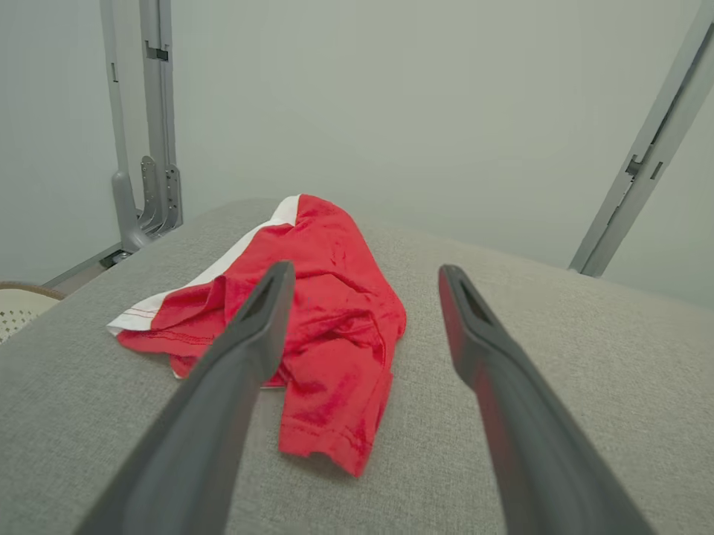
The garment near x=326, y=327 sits 25.4 cm from the camera.
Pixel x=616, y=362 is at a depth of 31.8 cm.
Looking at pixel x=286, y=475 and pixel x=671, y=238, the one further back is pixel x=671, y=238.
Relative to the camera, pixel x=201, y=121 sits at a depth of 80.2 cm.
